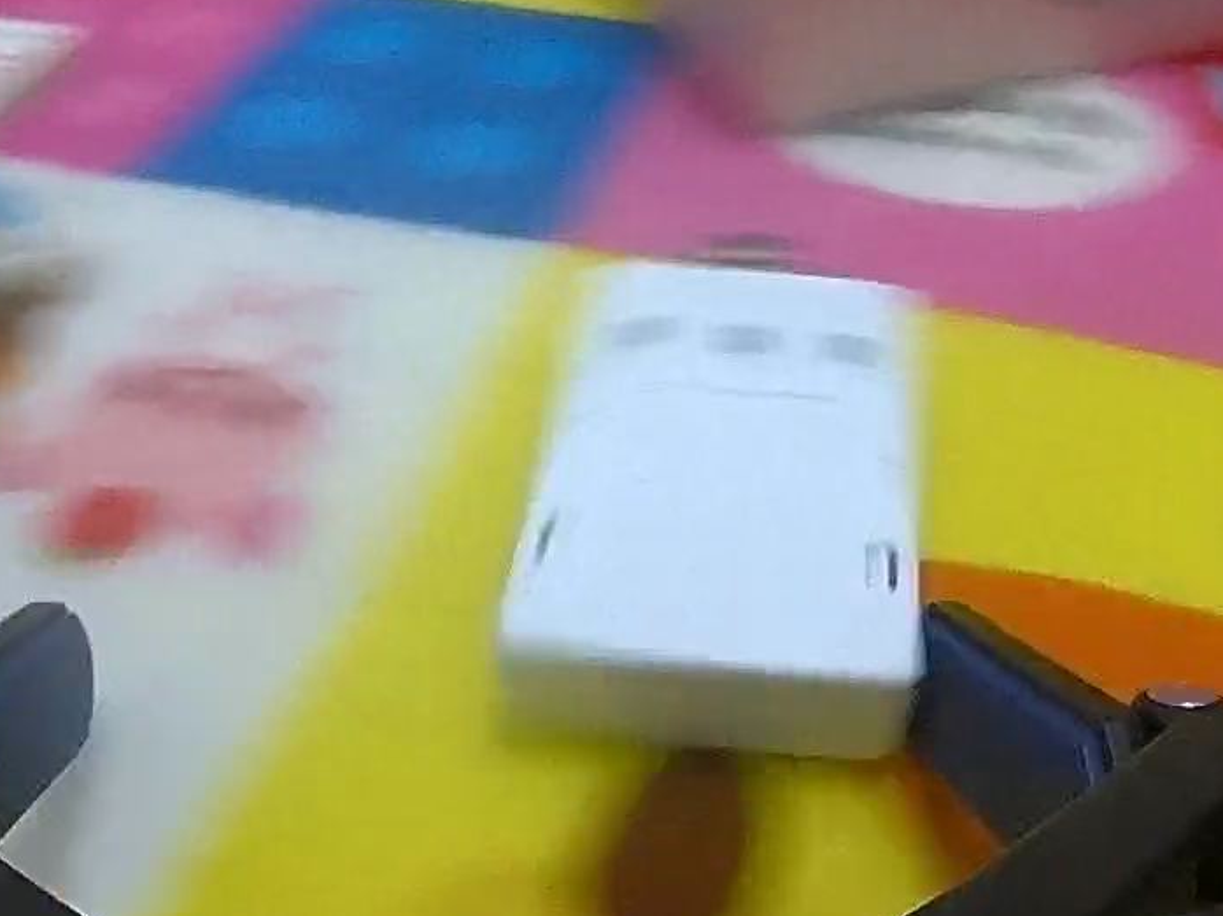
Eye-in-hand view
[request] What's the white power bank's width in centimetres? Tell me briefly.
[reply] About 4.4 cm, judging by the image.
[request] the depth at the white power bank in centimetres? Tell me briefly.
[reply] Maybe 14.4 cm.
